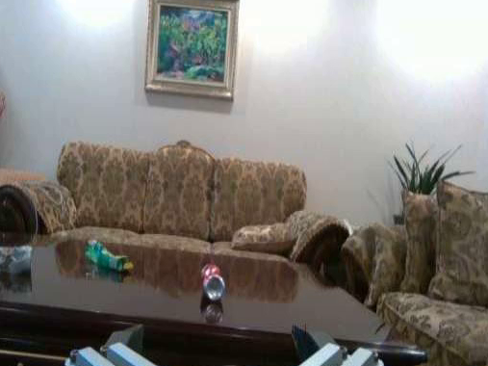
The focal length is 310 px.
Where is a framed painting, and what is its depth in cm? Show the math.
Position in the image: (192, 28)
Opposite edges: (147, 42), (236, 47)
Size in pixels = √((236 - 147)² + (47 - 42)²) = 89 px
Real size ≈ 78.7 cm
Distance = focal length · real size / size in pixels = 310 · 78.7 / 89 = 274.1 cm
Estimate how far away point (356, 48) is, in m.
2.743
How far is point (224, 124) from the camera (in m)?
2.822
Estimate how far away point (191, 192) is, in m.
2.546
